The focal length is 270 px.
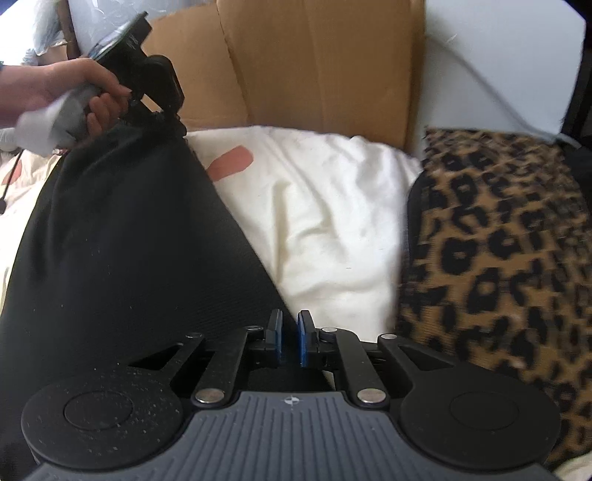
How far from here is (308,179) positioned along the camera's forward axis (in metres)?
0.26

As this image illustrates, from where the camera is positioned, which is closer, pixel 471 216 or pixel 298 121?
pixel 471 216

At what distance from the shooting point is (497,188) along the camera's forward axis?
138 mm

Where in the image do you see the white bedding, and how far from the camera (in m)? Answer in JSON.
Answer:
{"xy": [326, 207], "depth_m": 0.238}

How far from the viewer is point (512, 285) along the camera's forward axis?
0.356 ft

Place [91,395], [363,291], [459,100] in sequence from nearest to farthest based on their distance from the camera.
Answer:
[91,395] < [363,291] < [459,100]

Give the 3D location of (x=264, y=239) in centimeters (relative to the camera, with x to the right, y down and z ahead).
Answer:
(-2.3, -1.0, 22.5)

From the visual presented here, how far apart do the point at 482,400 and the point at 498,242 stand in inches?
4.35

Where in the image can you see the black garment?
(122,252)

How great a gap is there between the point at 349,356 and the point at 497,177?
164 mm

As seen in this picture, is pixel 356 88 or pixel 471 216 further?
pixel 356 88

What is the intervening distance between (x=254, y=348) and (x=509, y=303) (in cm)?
12.6

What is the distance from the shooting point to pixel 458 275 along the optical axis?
12.3cm

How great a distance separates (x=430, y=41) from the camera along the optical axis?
19.5cm

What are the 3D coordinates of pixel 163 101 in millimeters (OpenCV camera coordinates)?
(-121, -141, 209)

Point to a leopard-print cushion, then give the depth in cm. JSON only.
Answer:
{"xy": [500, 252], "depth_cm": 11.8}

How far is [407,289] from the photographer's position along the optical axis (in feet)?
0.47

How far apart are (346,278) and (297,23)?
0.27m

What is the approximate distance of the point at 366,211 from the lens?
0.23m

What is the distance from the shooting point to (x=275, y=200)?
24.9cm
